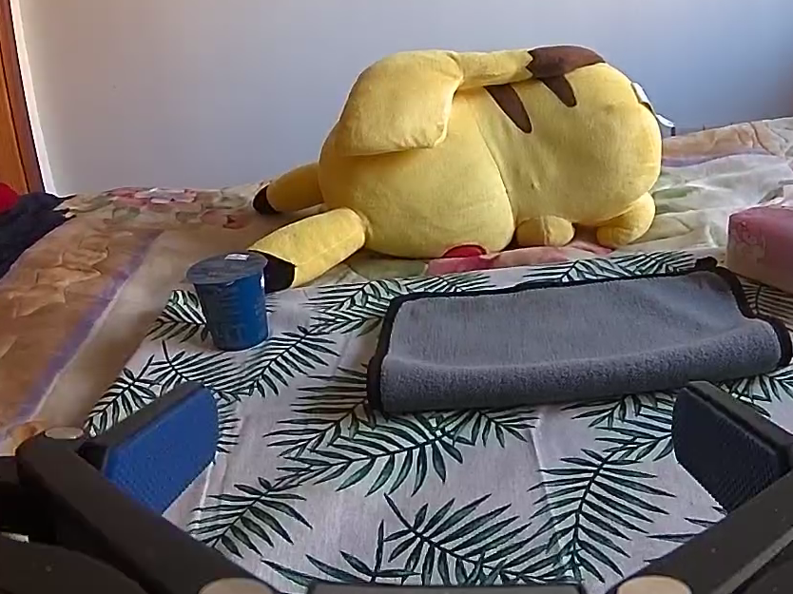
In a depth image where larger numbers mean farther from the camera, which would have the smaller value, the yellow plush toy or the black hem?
The black hem
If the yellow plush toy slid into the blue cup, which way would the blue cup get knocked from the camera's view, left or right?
Left
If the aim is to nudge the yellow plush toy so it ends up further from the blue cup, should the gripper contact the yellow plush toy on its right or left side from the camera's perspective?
Left
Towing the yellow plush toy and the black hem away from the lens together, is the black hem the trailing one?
Yes
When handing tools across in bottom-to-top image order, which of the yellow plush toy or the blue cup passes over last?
The yellow plush toy
